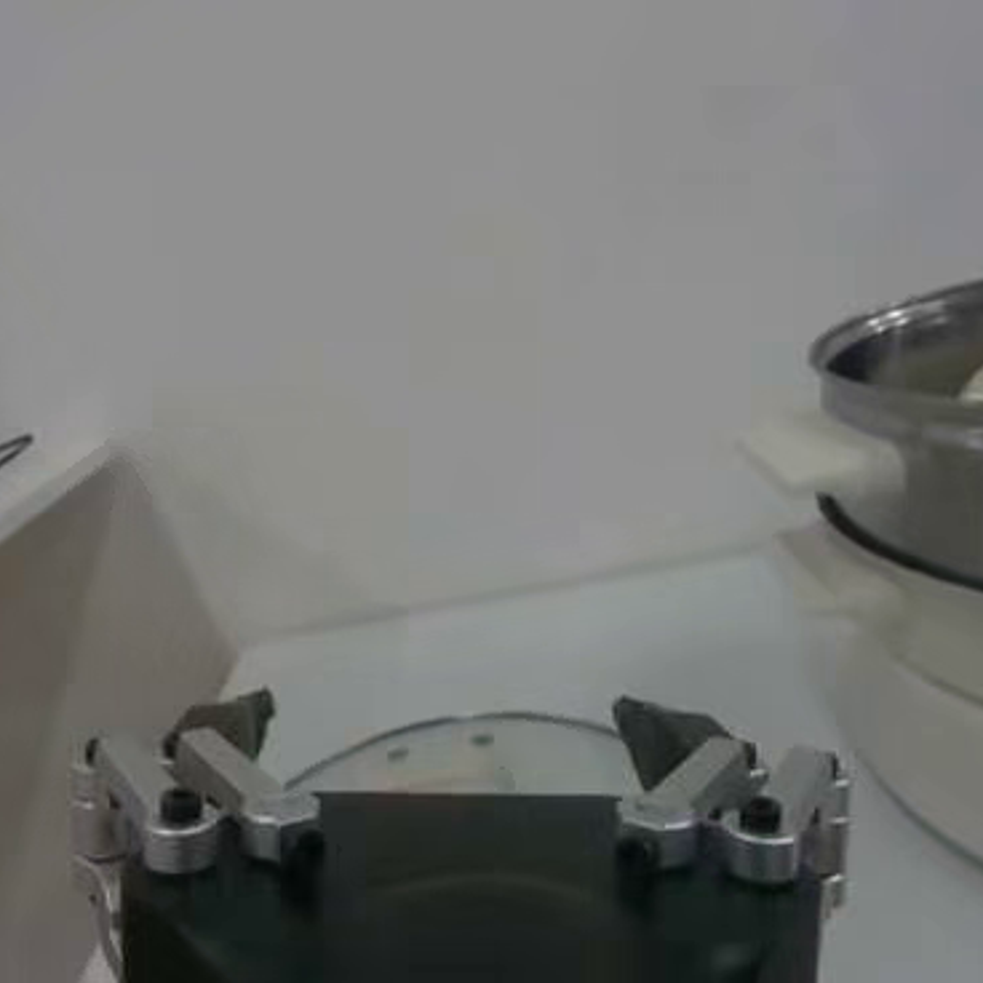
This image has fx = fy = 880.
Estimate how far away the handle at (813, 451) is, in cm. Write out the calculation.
Actual size ≈ 7.2 cm
Opposite edges: (740, 446), (900, 459)
Size in the image = √((900 − 740)² + (459 − 446)²) = 161 px
Depth = focal length × actual size ÷ size in the image = 880 × 7.2 ÷ 161 = 39.4 cm
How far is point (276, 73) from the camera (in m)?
0.651
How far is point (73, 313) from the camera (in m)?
0.719
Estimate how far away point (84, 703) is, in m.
0.826
